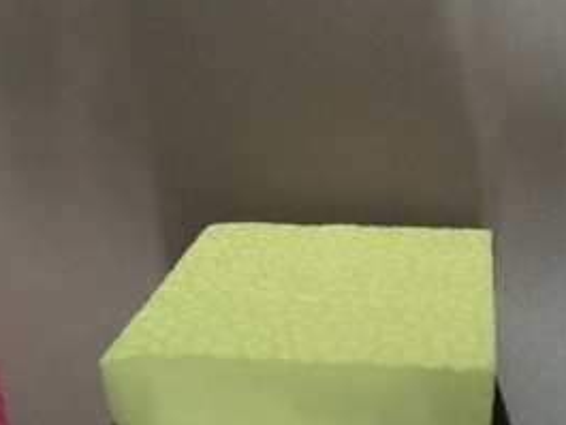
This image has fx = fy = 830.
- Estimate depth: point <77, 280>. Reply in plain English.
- Approximately 206 millimetres.
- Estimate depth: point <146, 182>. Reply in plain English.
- Approximately 194 millimetres.
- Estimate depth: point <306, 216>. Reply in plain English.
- Approximately 185 millimetres.
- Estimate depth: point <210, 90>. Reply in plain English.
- Approximately 183 millimetres.
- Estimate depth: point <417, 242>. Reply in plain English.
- Approximately 155 millimetres.
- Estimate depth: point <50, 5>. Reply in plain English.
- Approximately 187 millimetres.
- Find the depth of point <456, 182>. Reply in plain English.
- It's about 174 millimetres away.
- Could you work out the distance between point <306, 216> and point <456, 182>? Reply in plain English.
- Estimated: 34 millimetres.
